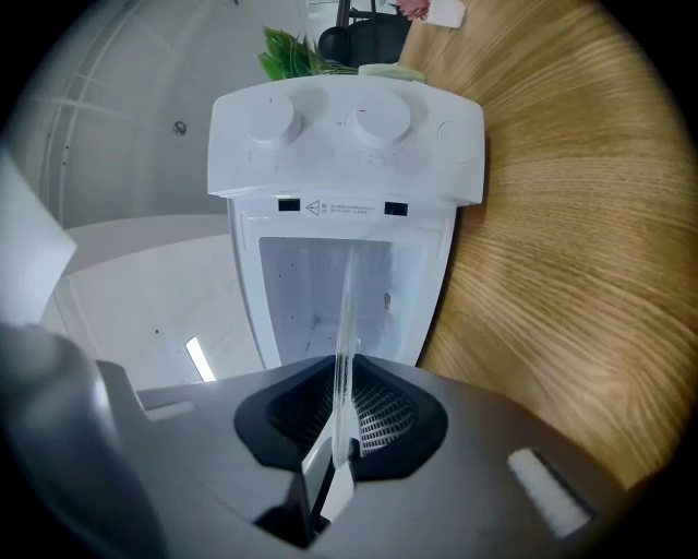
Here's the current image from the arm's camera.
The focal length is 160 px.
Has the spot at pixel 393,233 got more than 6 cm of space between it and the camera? Yes.
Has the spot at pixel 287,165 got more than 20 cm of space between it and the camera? No.
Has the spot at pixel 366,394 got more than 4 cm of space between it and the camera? Yes.
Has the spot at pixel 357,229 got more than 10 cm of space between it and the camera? Yes.
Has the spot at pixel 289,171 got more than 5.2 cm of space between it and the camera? Yes.
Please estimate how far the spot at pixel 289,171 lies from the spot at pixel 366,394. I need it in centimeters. 16.0
